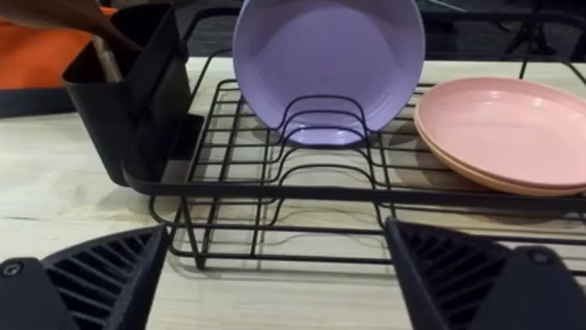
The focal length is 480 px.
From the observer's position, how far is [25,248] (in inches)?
14.63

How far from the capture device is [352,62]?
1.527 feet

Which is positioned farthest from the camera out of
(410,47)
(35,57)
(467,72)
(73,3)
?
(467,72)

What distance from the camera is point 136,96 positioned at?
34.2 cm

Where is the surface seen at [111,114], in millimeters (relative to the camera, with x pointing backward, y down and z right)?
(-337, -35, -128)

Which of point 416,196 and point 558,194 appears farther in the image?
point 558,194

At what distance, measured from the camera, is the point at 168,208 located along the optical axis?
1.343 feet

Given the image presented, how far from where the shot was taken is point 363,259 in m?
0.351

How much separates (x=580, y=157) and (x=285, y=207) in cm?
26.1

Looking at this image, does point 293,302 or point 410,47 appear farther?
point 410,47

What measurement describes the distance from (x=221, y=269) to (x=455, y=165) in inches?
7.99

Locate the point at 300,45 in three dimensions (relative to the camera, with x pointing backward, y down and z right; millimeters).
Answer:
(-461, -112, 7)

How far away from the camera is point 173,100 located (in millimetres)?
426

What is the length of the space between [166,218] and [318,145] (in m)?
0.164

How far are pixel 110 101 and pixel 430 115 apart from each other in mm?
291

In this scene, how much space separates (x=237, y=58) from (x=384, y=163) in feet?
0.544

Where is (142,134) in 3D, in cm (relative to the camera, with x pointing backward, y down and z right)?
(-35.4, -2.2, -11.1)

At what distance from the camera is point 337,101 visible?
1.561 ft

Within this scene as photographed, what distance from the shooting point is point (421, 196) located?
0.293m

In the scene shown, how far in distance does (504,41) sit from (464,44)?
21.6 cm

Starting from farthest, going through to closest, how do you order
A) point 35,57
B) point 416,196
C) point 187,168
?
point 35,57
point 187,168
point 416,196

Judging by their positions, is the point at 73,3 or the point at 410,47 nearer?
the point at 73,3

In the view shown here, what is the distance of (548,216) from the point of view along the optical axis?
0.410 m
